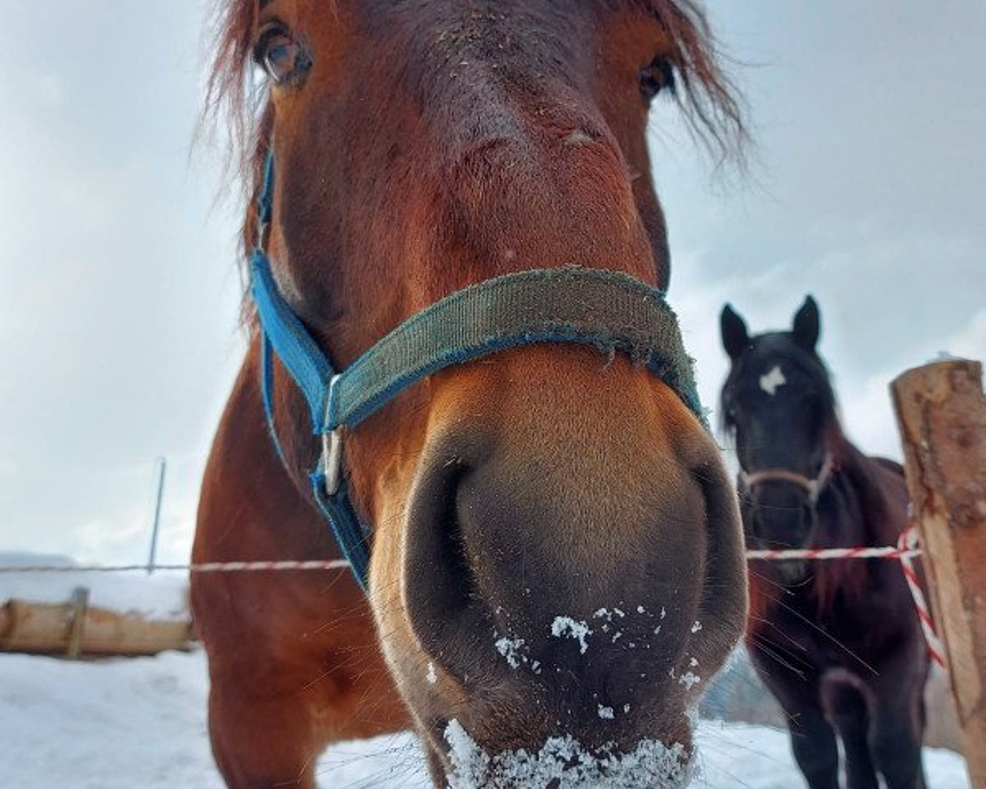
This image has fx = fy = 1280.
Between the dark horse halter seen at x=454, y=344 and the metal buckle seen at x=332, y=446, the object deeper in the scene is the metal buckle.
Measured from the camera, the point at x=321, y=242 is 0.746 meters away.
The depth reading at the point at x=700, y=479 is 0.574 meters.
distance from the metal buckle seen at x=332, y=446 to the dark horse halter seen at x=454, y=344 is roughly 0.157 meters
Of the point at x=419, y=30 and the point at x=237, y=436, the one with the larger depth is the point at x=237, y=436.
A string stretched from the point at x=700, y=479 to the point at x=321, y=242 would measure 0.288 meters.
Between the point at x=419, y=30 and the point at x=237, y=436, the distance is 0.454 meters.
